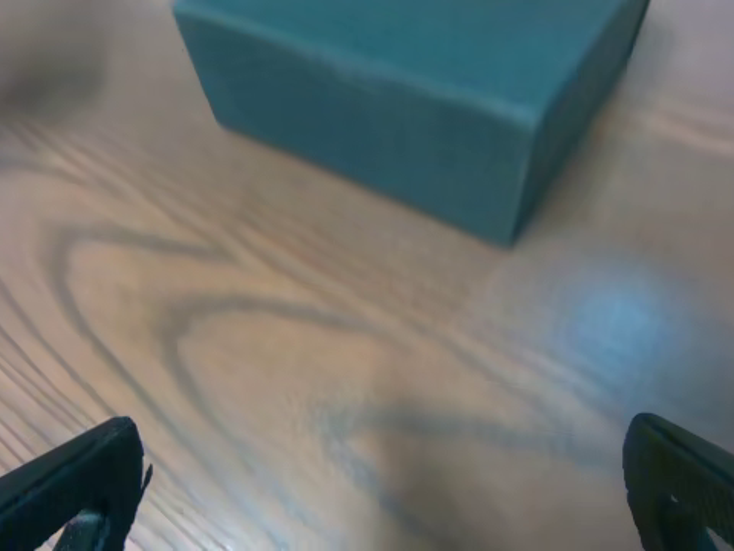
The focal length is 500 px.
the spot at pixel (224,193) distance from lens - 29 cm
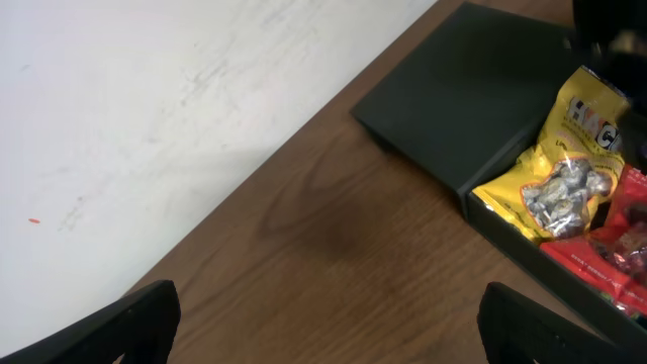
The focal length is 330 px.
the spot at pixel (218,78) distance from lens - 44 cm
